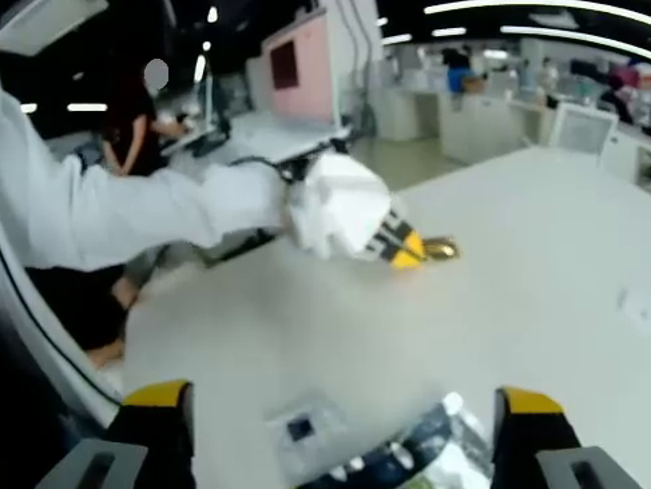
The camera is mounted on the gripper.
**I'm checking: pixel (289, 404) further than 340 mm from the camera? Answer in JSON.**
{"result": false}

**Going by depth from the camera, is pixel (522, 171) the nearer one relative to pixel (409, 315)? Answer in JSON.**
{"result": false}

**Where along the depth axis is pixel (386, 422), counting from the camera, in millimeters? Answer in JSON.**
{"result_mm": 194}

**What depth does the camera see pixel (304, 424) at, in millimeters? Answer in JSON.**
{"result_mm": 206}

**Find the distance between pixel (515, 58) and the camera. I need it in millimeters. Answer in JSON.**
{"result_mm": 2619}

